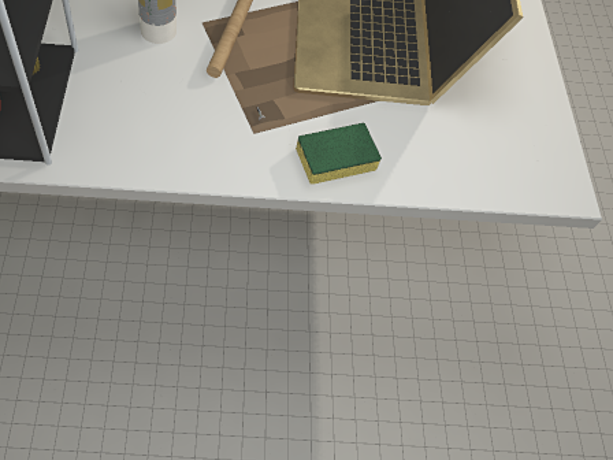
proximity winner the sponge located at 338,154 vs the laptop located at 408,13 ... sponge
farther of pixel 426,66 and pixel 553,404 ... pixel 553,404
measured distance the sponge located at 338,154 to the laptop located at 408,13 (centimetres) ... 35
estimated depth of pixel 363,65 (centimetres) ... 111
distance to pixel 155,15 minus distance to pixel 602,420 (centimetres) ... -50
